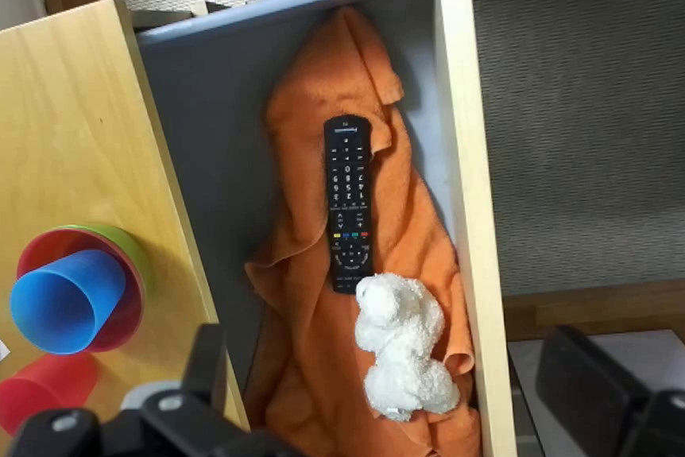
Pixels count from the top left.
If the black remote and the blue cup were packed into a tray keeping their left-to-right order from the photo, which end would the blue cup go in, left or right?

left

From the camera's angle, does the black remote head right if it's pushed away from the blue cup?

yes

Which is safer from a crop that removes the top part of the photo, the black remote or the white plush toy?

the white plush toy

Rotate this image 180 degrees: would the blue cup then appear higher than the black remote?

yes

